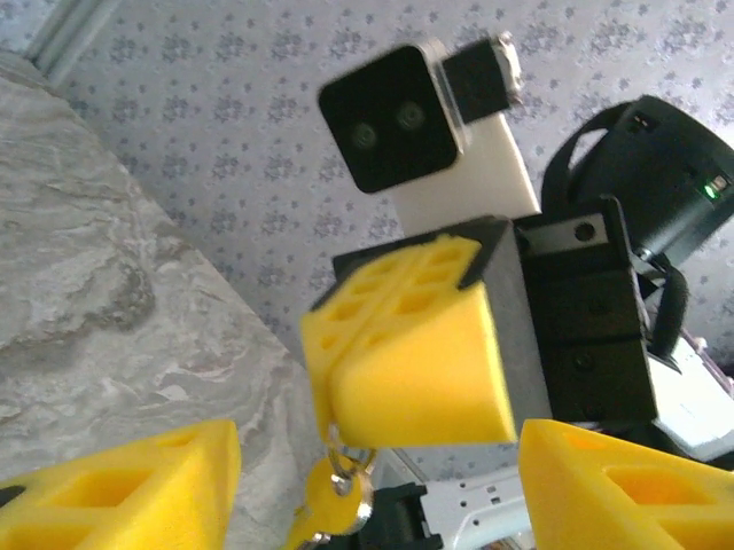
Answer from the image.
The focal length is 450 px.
If you stretched a string from the spot at (634, 403) straight to the spot at (532, 313), how long would it be in m? Just the number.
Answer:
0.04
Q: distance between the spot at (93, 112) and the spot at (381, 92) in m? Just the number.
Answer:
0.76
Estimate the distance between the camera and the spot at (103, 229). Report lengths in m. Just the number.
Answer:
0.55
